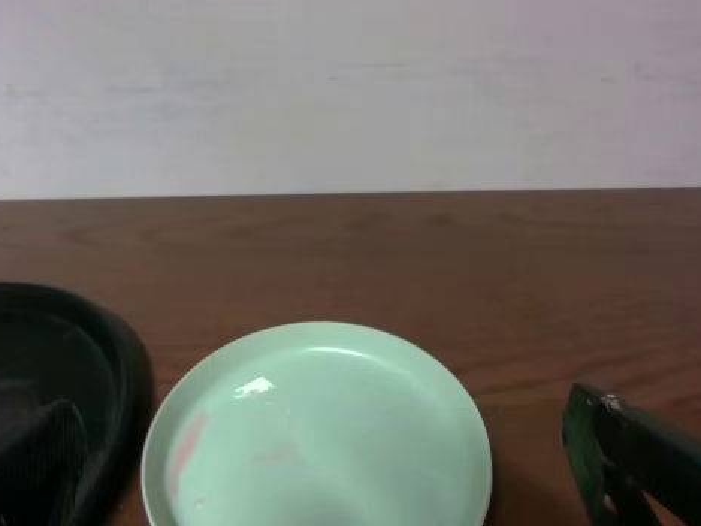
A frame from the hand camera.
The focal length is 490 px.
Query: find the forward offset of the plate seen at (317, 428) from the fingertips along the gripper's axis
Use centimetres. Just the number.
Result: 15.3
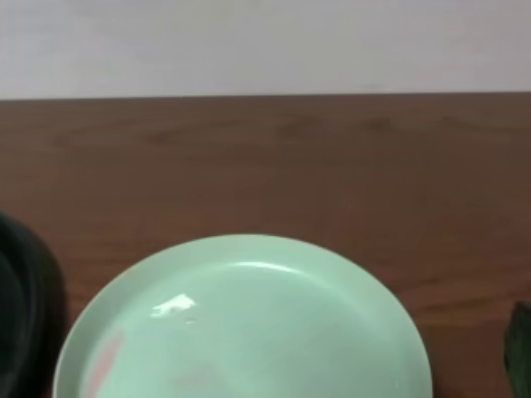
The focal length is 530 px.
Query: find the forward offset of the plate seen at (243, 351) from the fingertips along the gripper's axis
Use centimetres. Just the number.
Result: 15.1
